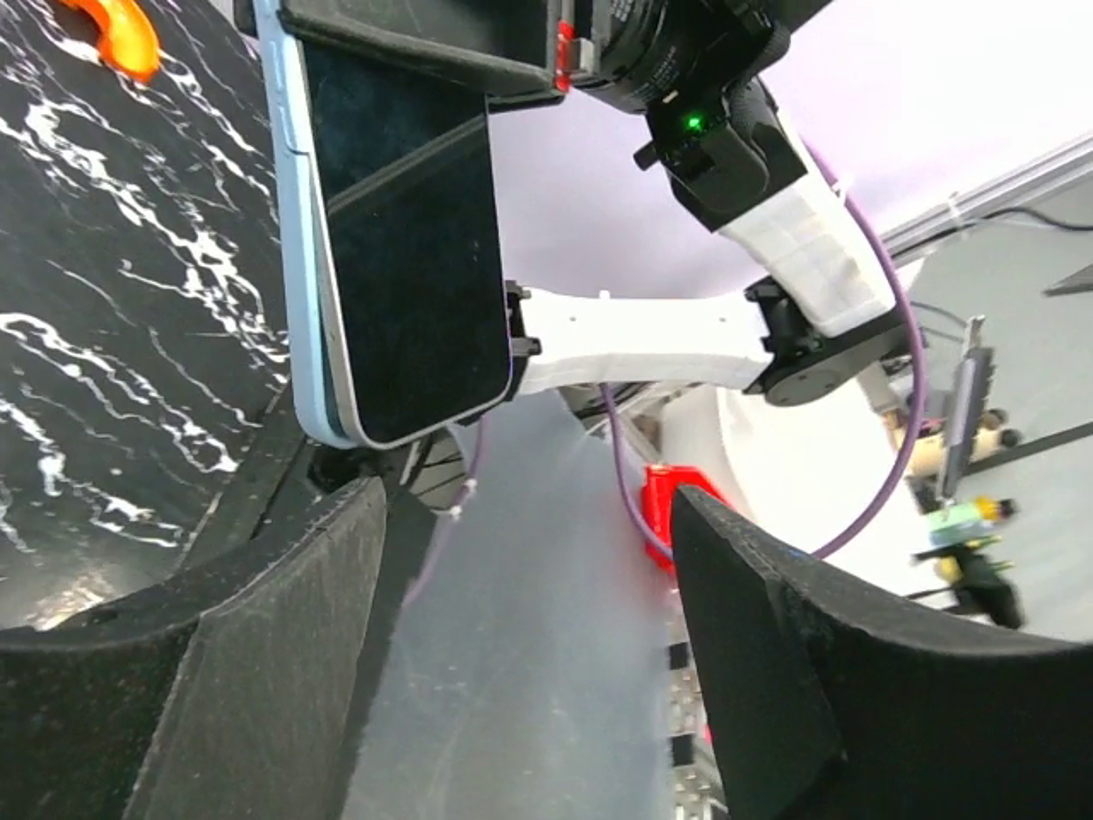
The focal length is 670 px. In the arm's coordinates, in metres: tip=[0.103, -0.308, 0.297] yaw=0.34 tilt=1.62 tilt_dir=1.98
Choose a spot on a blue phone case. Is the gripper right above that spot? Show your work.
Blue phone case: at (282, 64)
Where the gripper would land: (8, 755)
Gap right in the picture ≈ -0.088 m, after correcting for the viewing angle (in raw pixels, the point is right of the landing spot)
Gap up in the picture ≈ 0.076 m
Picture right, in the arm's axes = (cos(yaw), sin(yaw)) = (cos(0.34), sin(0.34)) = (0.943, 0.333)
Picture up, in the arm's axes = (-sin(yaw), cos(yaw)) = (-0.333, 0.943)
Move = gap right × picture right + gap up × picture up = -0.088 × (0.943, 0.333) + 0.076 × (-0.333, 0.943) = (-0.108, 0.042) m
New position = tip + move = (0.103, -0.308) + (-0.108, 0.042) = (-0.005, -0.266) m
Length of the move = √((-0.108)² + 0.042²) = 0.116 m
Lined up (within 0.02 m)? 0.116 ≥ 0.02, so no
